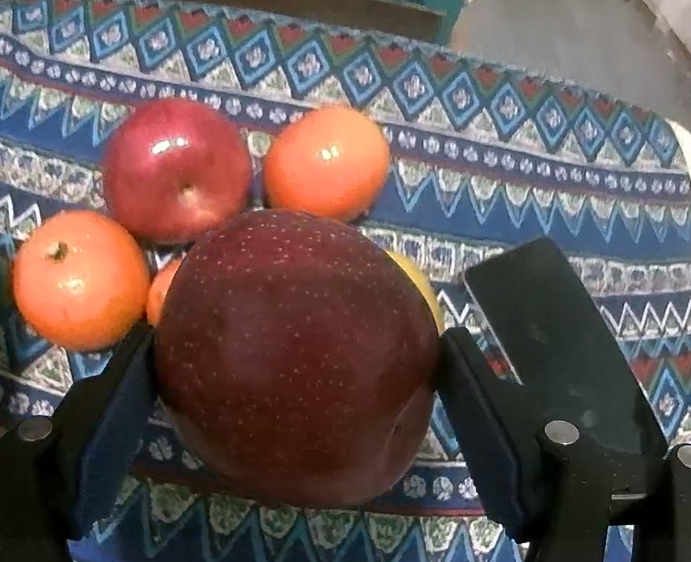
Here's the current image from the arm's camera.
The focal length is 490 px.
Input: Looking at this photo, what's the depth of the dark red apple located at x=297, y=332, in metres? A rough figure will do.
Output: Approx. 0.09 m.
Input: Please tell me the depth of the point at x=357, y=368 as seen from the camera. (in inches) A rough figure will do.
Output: Approx. 4 in.
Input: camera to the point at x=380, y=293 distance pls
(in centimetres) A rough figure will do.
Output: Approx. 10 cm.
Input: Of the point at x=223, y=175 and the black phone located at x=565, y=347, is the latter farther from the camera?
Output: Yes.
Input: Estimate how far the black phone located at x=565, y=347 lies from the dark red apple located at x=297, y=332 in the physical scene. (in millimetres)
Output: Approx. 212 mm.
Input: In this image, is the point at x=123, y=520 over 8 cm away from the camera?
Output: Yes.
